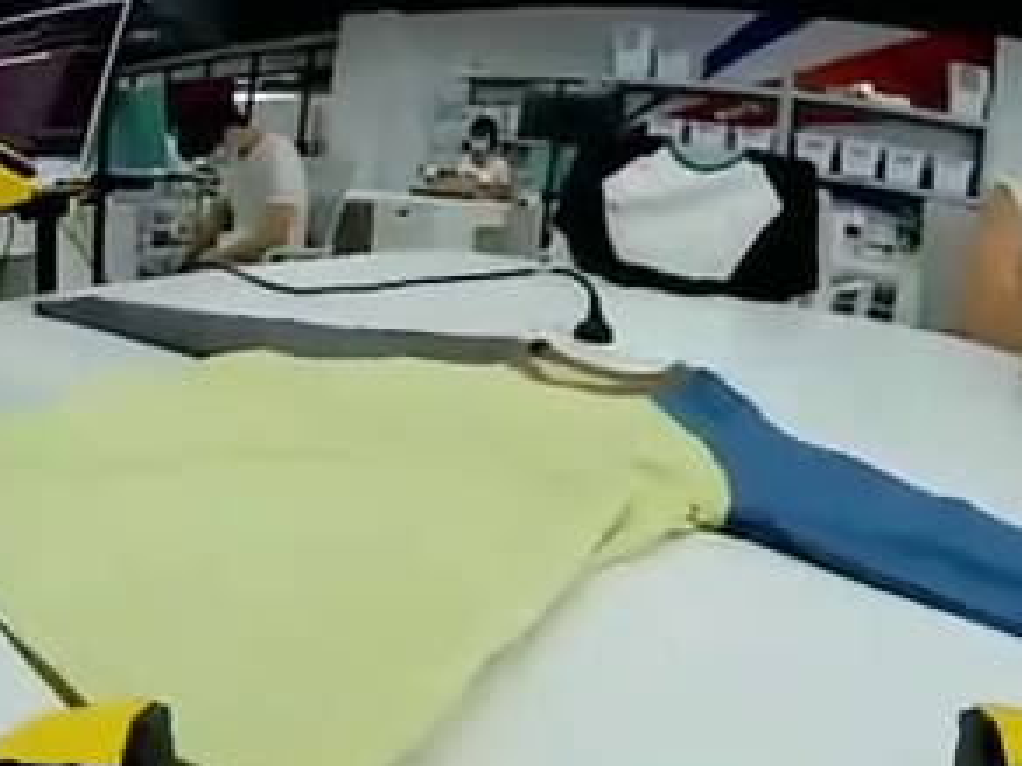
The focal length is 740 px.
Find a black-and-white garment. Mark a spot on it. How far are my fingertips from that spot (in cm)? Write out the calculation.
Where the fingertips would meet: at (627, 684), depth ≈ 12.8 cm
Black-and-white garment: at (649, 218), depth ≈ 127.4 cm
Ahead = object depth - fingertip depth = 127.4 - 12.8 = 114.6 cm
Right of the fingertips ≈ 13.5 cm
Down from the fingertips ≈ -34.5 cm
Straight-line distance = √(ahead² + right² + down²) = √(114.6² + 13.5² + (-34.5)²) = 120.4 cm
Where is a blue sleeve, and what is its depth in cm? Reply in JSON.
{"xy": [810, 505], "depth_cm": 33.2}
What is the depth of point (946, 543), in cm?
29.9
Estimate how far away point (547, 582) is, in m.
0.244
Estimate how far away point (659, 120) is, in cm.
527.3
